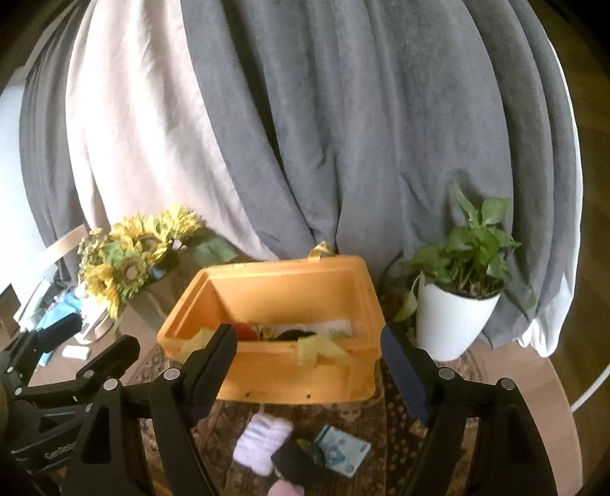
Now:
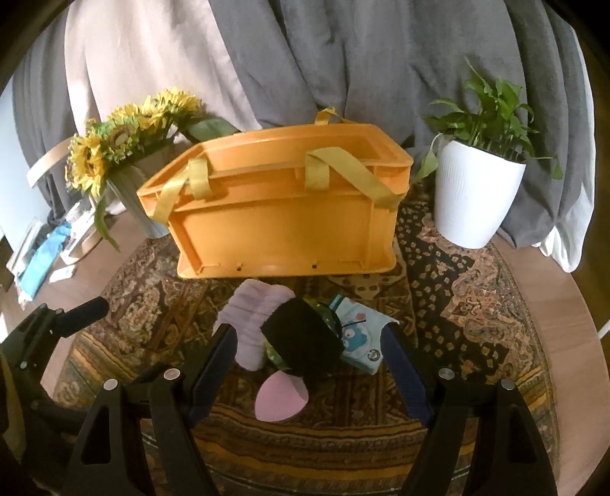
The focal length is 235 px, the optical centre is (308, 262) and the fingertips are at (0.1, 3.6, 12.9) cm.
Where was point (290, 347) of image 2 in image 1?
[290, 473]
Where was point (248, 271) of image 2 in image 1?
[254, 397]
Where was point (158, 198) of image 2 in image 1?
[177, 353]
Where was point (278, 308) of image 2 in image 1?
[280, 447]
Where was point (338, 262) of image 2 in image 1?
[328, 392]
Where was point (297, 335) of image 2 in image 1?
[294, 467]
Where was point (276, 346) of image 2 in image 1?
[281, 470]
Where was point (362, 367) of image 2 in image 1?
[342, 475]
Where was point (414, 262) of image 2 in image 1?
[391, 386]
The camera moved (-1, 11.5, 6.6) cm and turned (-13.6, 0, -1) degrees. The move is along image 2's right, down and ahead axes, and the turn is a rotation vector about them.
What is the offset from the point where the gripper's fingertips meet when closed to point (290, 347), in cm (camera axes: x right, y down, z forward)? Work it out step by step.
Match in image 1: (290, 473)
Lens distortion: too large to triangulate
Depth ≈ 14.7 cm
Right of the camera ≈ -1.2 cm
Down from the camera ≈ 5.6 cm
Offset = (right, down, depth) - fingertips = (-1.2, 5.6, 14.7) - (0.1, 3.6, 12.9) = (-1.3, 2.0, 1.8) cm
If I closed now, would that point be between the fingertips? no
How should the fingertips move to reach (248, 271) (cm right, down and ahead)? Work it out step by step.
Match in image 1: (254, 397)
Lens distortion: too large to triangulate
Depth ≈ 28.4 cm
Right of the camera ≈ -7.5 cm
Down from the camera ≈ 1.0 cm
Offset = (right, down, depth) - fingertips = (-7.5, 1.0, 28.4) - (0.1, 3.6, 12.9) = (-7.6, -2.6, 15.5) cm
If I closed now, would that point be between the fingertips? no
